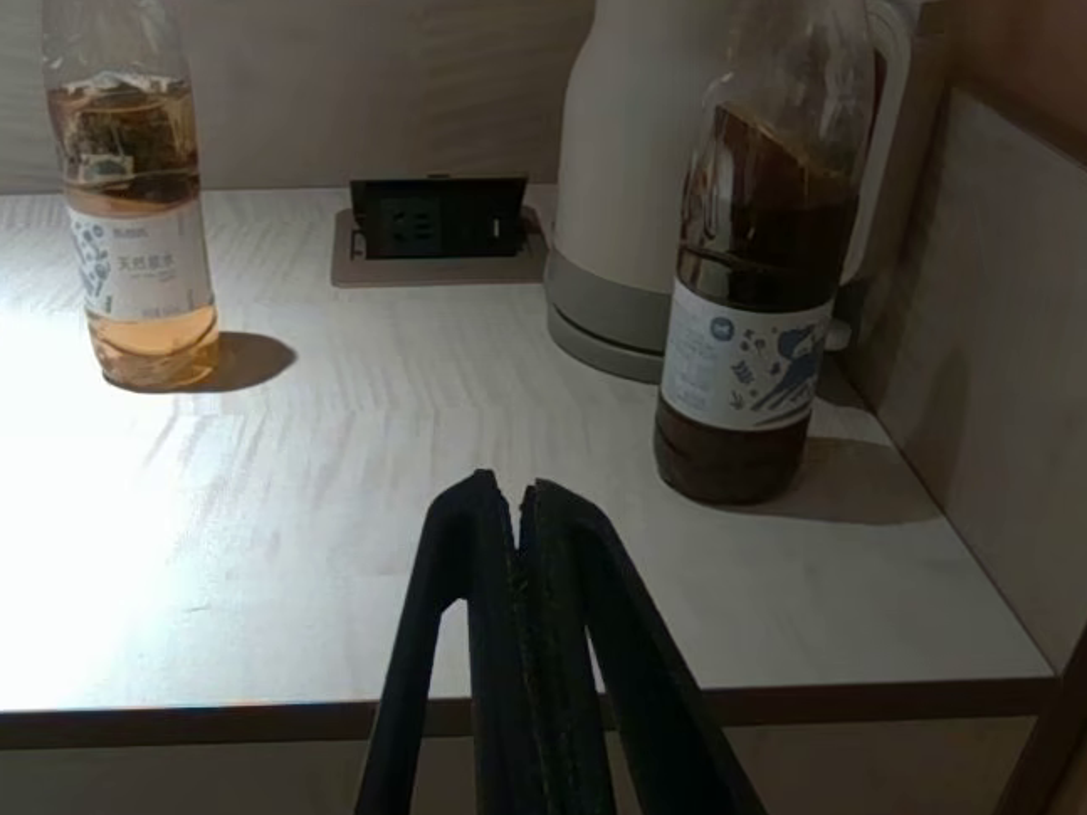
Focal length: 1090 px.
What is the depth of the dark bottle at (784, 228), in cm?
40.2
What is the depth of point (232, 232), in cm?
72.1
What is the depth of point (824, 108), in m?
0.386
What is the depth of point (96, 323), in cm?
53.9
